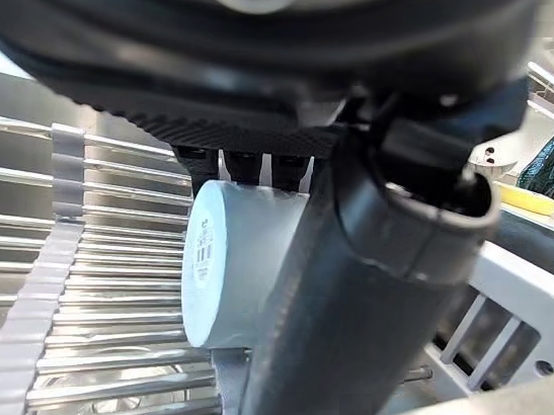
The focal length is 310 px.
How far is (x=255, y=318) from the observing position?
10.9 cm

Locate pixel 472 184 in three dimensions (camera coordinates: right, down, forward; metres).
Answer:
(0.043, -0.005, 0.066)

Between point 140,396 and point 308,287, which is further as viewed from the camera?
point 140,396

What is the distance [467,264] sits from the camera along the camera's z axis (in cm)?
6.1

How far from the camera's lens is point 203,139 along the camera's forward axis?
0.09 meters

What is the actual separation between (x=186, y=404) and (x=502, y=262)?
0.560ft

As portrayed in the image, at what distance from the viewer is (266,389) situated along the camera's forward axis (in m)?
0.08

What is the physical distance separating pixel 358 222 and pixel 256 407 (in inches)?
2.38

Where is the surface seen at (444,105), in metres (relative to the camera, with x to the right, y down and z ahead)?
(0.032, -0.020, 0.060)

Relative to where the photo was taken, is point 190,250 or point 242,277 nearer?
point 242,277

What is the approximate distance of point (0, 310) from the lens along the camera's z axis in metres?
0.18

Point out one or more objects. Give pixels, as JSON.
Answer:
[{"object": "white cup", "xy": [239, 265]}]

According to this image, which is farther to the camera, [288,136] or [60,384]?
[60,384]

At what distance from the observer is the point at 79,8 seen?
50 mm

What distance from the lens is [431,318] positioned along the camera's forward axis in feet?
0.21

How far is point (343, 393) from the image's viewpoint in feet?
0.23

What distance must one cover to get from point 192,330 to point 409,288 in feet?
0.32
